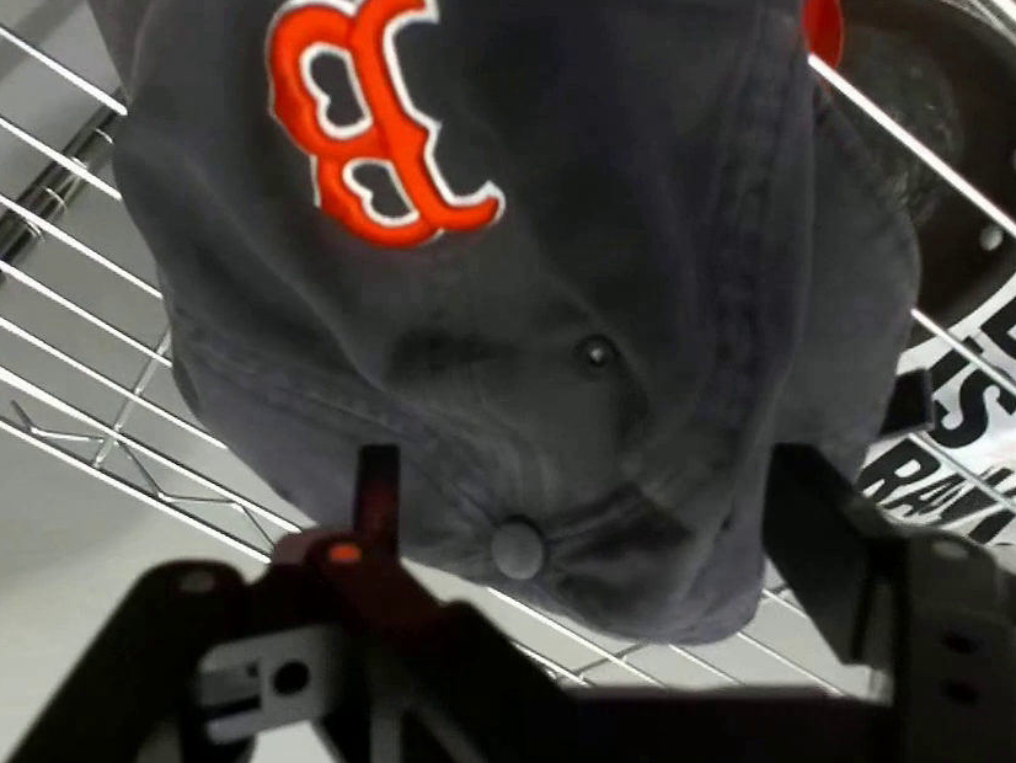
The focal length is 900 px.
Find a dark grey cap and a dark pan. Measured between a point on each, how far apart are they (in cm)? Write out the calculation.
Dark grey cap: pixel (470, 337), depth ≈ 19.1 cm
Dark pan: pixel (989, 119), depth ≈ 48.0 cm
Difference in the image plane ≈ 32.2 cm
Depth difference = 48.0 − 19.1 = 28.9 cm
Total distance = √(difference in the image plane² + depth difference²) = √(32.2² + 28.9²) = 43.3 cm
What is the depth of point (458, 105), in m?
0.161
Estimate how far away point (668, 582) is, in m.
0.196
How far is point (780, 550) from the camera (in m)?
0.159
